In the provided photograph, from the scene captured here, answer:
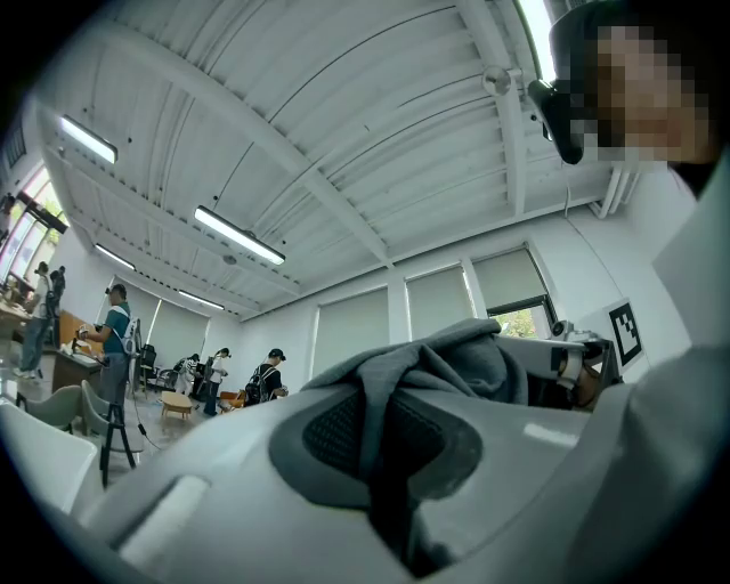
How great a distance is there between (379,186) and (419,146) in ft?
1.738

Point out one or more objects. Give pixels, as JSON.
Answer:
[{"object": "grey garment", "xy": [463, 358]}]

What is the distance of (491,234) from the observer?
1.811 m

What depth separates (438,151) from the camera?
1.180m

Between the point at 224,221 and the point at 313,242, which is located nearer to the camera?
the point at 224,221

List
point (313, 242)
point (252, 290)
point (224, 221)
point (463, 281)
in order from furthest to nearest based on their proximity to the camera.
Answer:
1. point (252, 290)
2. point (313, 242)
3. point (463, 281)
4. point (224, 221)

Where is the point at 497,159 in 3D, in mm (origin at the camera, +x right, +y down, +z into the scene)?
(1213, -1255, 1128)

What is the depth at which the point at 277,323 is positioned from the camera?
12.077 ft

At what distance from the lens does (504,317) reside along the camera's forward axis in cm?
160.8

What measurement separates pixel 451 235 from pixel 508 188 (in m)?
0.829

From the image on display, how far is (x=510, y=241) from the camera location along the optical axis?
1.667m

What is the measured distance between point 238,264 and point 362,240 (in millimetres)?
1991

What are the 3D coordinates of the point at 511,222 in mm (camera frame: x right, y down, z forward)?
(1636, -803, 1543)

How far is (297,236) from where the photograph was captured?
2.148 m

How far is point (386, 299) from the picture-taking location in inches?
96.99

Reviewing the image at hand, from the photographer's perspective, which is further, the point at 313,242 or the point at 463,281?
the point at 313,242

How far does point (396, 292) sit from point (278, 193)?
185.1cm

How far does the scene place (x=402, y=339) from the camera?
6.596 feet
